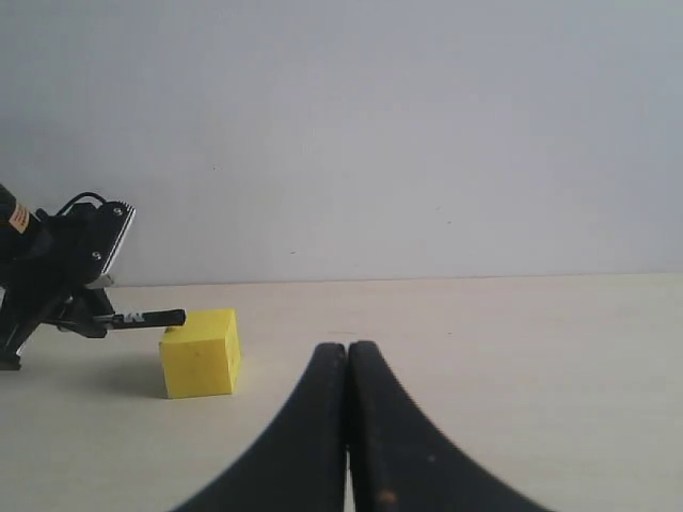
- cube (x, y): (200,353)
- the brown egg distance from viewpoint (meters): No brown egg in view
